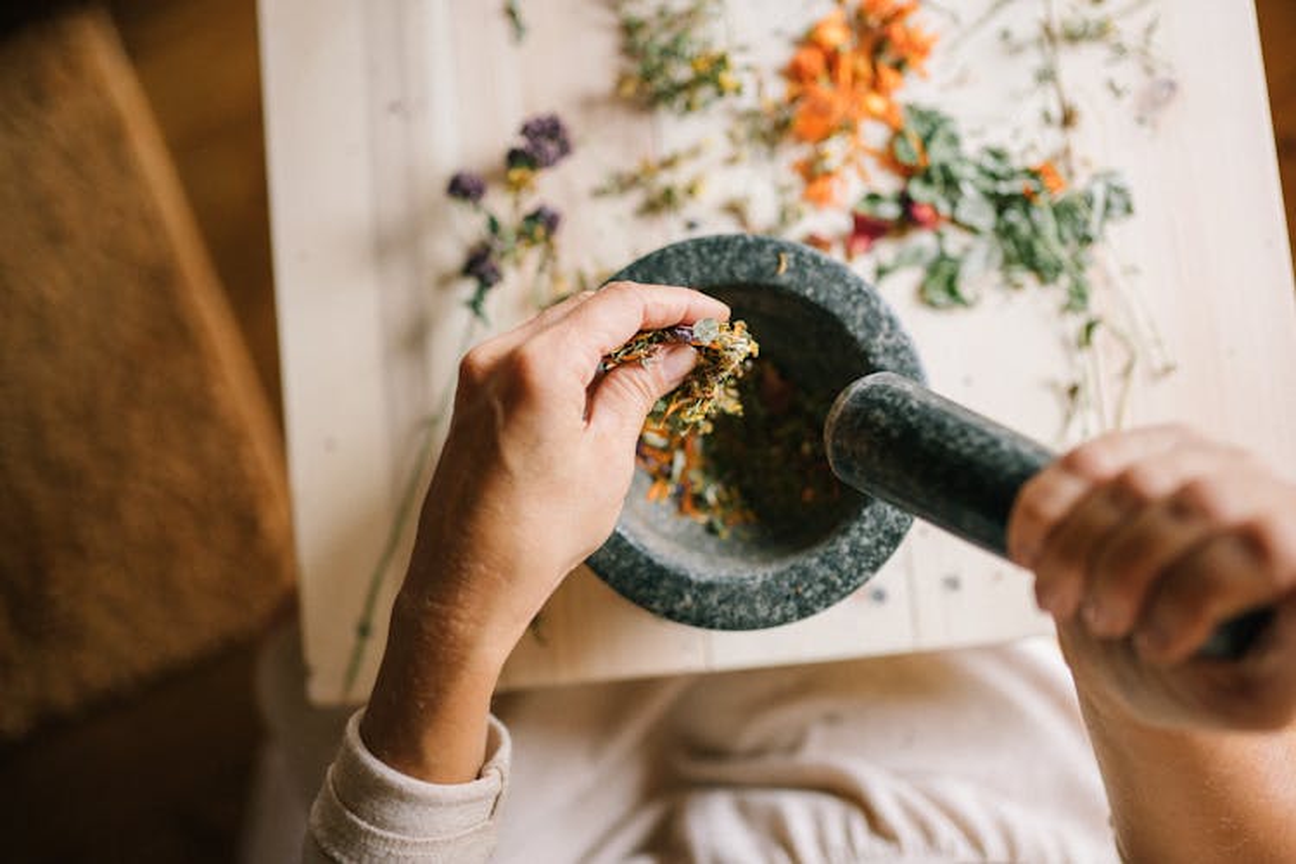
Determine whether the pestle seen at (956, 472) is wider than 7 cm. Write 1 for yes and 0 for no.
0
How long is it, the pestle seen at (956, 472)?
15.5 cm
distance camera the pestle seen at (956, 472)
44.3 cm
